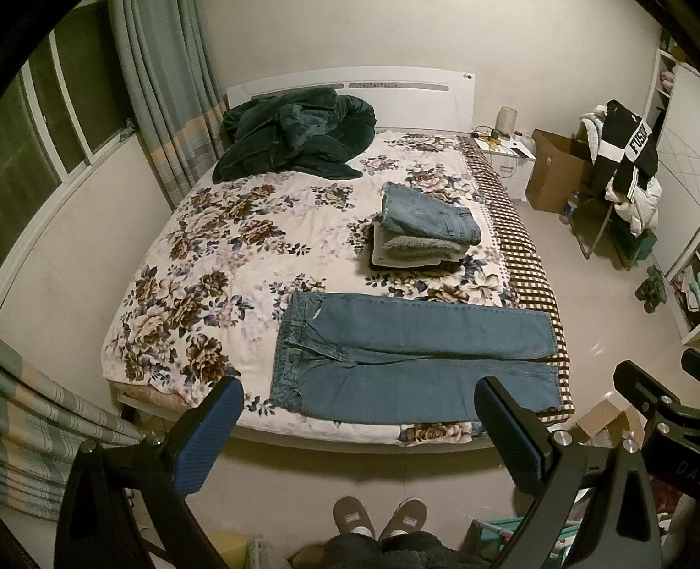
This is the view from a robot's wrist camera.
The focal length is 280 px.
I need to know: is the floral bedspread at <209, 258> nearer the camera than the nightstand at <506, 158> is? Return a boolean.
True

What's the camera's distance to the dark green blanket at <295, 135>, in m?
1.44 meters.

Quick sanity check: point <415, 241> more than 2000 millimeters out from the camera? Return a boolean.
False

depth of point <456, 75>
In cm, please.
163 centimeters.

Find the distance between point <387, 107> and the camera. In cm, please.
191 centimeters.

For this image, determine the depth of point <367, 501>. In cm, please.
90 centimeters.

